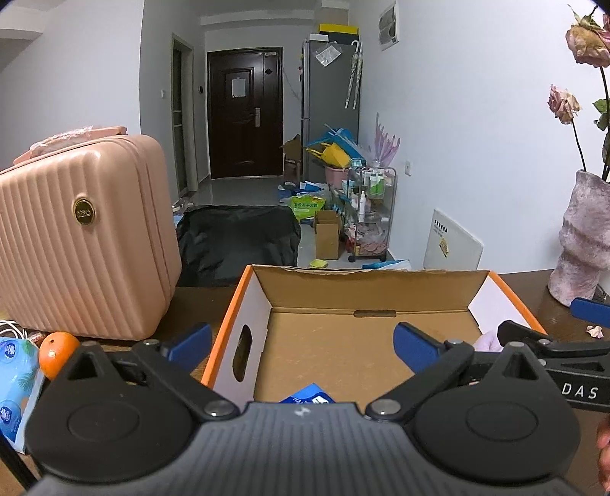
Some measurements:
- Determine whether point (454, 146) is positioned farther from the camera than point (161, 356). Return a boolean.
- true
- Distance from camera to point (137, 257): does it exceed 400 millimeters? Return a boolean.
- false
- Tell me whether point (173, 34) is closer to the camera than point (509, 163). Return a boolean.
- false
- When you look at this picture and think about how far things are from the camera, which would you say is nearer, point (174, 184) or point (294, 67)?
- point (174, 184)
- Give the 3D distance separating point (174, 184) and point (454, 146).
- 2890 millimeters
